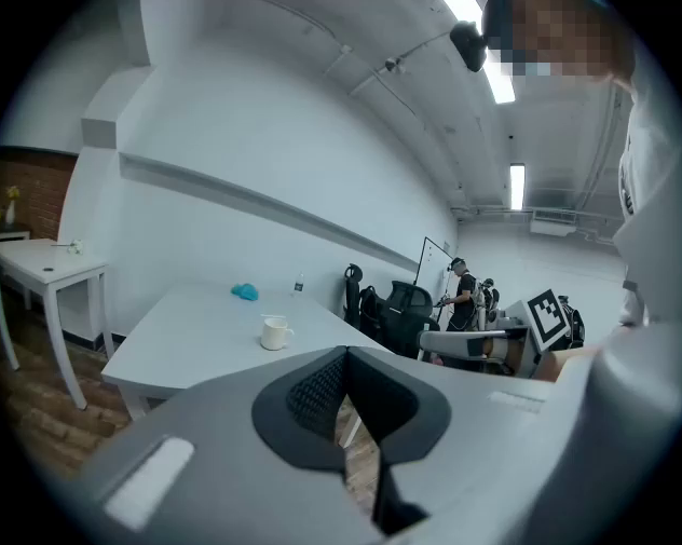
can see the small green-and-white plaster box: No.
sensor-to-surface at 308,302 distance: 1.3 m.
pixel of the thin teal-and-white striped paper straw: Not in the image.
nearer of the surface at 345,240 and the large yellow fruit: Can't see any large yellow fruit.
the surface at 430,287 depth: 2.1 m.
